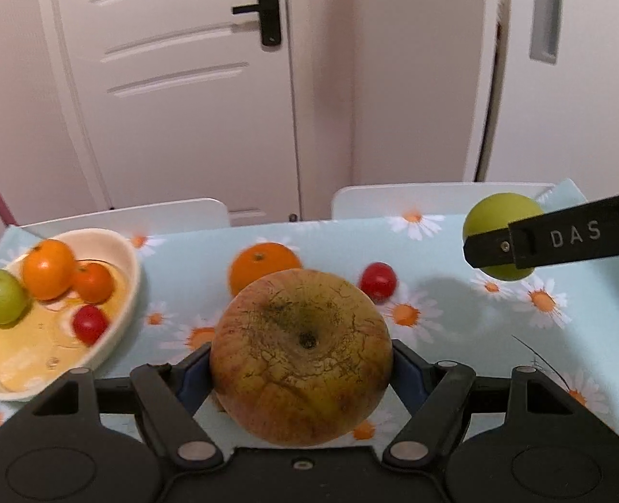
**Need depth of the small green fruit at (x=2, y=296) from the camera.
A. 105.3 centimeters B. 23.7 centimeters C. 50.0 centimeters**
B

**Quick one: depth of the cream oval bowl at (x=124, y=312)?
A. 73.7 centimeters B. 41.6 centimeters C. 23.5 centimeters D. 13.3 centimeters**
C

**From this vantage point, how far off is the floral tablecloth at (x=502, y=329)?
A. 15.4 centimeters B. 25.4 centimeters**
B

**Need depth of the white door at (x=192, y=53) from the camera.
A. 36.0 centimeters B. 98.2 centimeters C. 162.2 centimeters D. 59.5 centimeters**
B

**How far is the large brown-russet apple at (x=302, y=361) from me, looking through this camera?
A. 3.3 centimeters B. 11.3 centimeters C. 6.1 centimeters**
B

**Estimate how far from the lens the surface at (x=293, y=186) is.
A. 35.6 centimeters B. 133.2 centimeters C. 68.8 centimeters**
B

**Does the red tomato at (x=377, y=280) sit beyond the 50 centimeters mark from the camera?
A. Yes B. No**
B

**Is it the surface at (x=298, y=417) or the surface at (x=366, y=253) that's closer to the camera?
A. the surface at (x=366, y=253) B. the surface at (x=298, y=417)**
B

